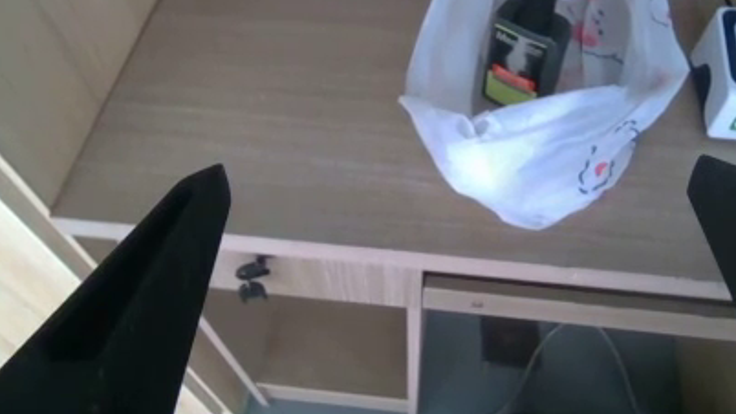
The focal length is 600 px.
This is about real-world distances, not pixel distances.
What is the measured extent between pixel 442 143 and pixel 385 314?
2.291 ft

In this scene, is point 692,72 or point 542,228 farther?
point 692,72

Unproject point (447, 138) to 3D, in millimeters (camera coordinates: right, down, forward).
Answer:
(57, -49, 434)

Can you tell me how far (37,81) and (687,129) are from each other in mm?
565

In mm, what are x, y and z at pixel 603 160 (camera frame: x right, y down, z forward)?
(182, -36, 462)

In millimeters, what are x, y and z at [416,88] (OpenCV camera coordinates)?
(42, -101, 524)

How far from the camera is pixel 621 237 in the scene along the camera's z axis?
49.3cm

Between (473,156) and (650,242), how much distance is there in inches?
7.14

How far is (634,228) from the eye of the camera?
0.50m

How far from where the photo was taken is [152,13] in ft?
2.18

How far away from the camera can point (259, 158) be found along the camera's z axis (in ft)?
1.80

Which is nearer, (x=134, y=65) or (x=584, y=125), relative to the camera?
(x=584, y=125)

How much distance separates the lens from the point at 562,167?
1.470 feet

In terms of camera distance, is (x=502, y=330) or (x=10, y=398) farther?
(x=502, y=330)

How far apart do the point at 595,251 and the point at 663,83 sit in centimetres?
15.1

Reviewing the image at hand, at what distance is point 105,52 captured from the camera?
0.59m

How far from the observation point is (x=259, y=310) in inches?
40.05

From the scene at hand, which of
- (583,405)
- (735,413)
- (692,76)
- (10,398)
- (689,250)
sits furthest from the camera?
(583,405)

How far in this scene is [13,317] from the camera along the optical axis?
69.7cm

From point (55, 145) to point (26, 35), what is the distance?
93 millimetres

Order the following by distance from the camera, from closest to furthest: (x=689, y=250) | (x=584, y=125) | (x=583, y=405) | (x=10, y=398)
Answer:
(x=10, y=398) → (x=584, y=125) → (x=689, y=250) → (x=583, y=405)

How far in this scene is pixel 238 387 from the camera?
1055 mm

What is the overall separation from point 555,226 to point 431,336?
2.373 feet
